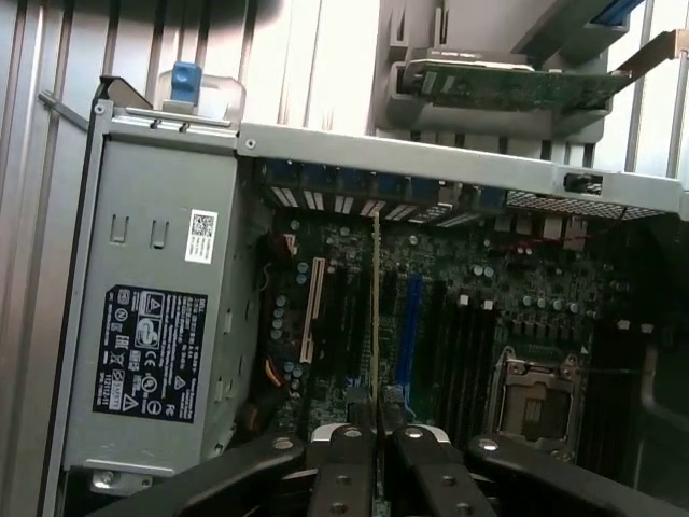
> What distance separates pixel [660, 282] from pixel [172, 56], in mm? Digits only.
465
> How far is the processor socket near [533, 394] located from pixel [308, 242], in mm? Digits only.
230
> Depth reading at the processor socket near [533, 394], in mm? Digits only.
358
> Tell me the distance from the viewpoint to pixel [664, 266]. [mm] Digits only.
355
